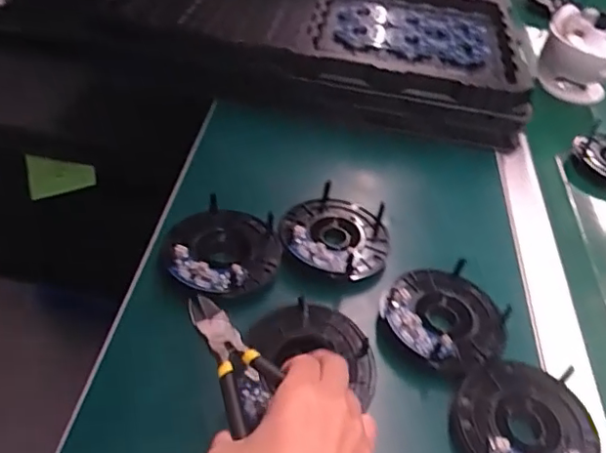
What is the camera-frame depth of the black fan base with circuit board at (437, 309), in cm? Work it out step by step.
Edges: (404, 273), (488, 360)
True size parallel to the image plane ≈ 10.0 cm
Size in pixels = √((488 − 404)² + (360 − 273)²) = 121 px
Focal length ≈ 570 px
Distance = focal length × true size ÷ size in pixels = 570 × 10.0 ÷ 121 = 47.1 cm
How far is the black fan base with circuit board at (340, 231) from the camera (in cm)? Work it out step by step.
Edges: (282, 216), (387, 259)
True size parallel to the image plane ≈ 10.5 cm
Size in pixels = √((387 − 282)² + (259 − 216)²) = 113 px
Distance = focal length × true size ÷ size in pixels = 570 × 10.5 ÷ 113 = 53.0 cm
